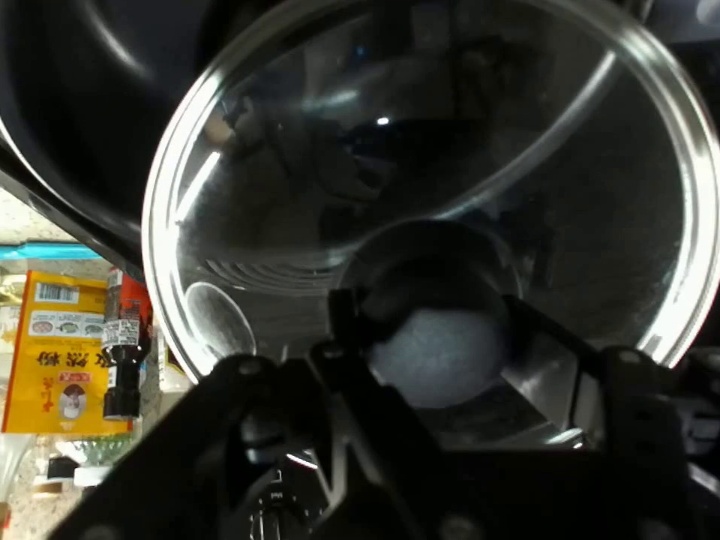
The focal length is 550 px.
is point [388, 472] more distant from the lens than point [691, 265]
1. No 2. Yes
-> 1.
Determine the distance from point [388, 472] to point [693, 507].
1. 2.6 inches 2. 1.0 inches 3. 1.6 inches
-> 3.
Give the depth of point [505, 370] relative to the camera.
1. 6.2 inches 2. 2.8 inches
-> 1.
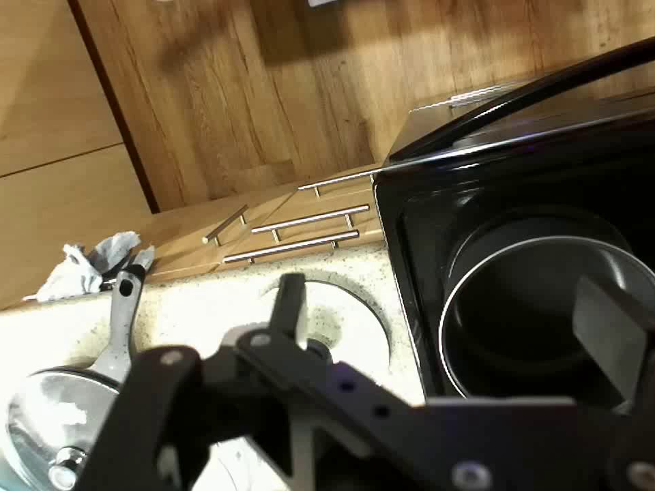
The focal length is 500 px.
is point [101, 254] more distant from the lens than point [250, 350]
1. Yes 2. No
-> 1.
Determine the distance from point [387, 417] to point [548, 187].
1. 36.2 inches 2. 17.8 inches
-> 2.
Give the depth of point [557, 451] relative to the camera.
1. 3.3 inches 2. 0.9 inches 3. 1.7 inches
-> 1.
